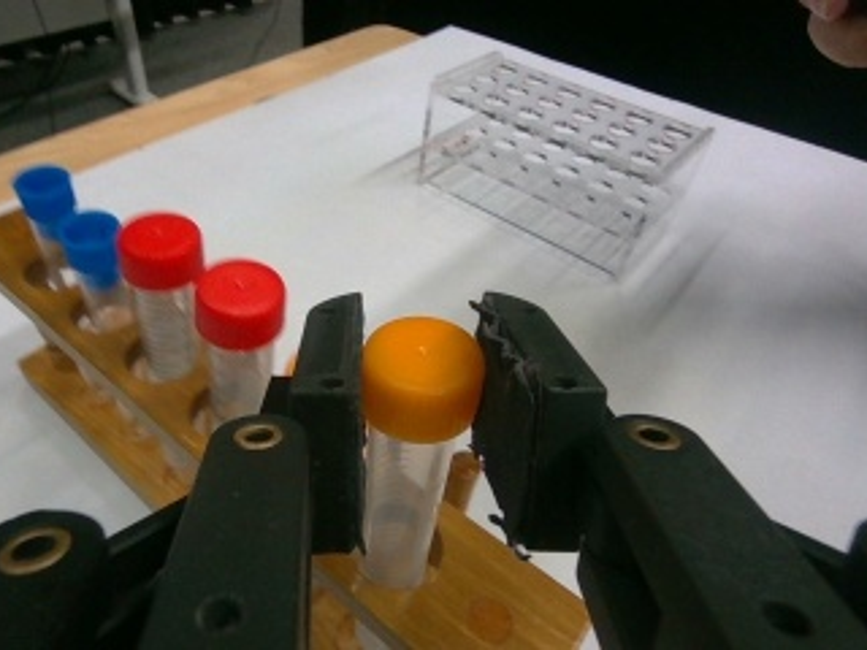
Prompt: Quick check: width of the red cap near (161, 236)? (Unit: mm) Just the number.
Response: 19

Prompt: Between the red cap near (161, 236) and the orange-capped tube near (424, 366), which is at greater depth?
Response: red cap

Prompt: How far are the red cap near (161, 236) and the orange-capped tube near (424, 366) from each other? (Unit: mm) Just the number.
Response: 87

